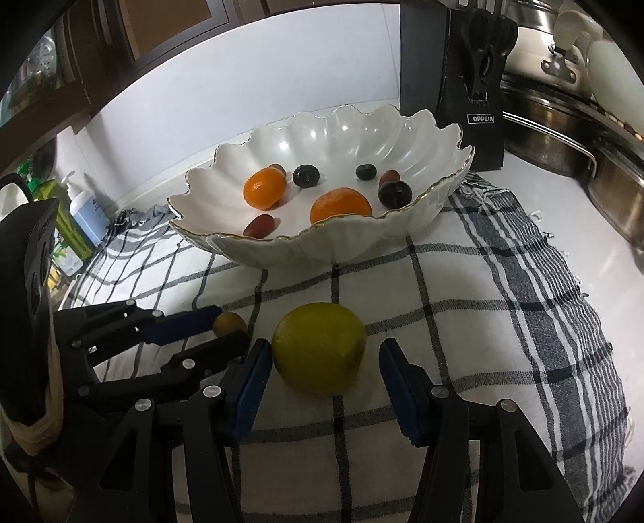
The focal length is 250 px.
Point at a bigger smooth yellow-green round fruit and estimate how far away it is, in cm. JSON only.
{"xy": [318, 344], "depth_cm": 10.5}
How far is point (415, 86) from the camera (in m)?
0.226
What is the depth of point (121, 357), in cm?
17.2
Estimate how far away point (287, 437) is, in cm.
11.4
